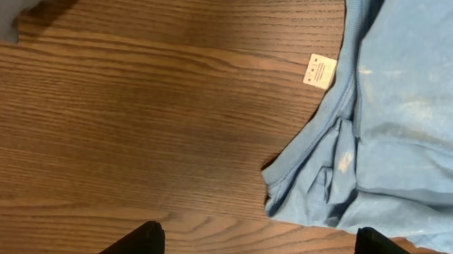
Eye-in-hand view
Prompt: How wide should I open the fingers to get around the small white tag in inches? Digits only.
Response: 0.9

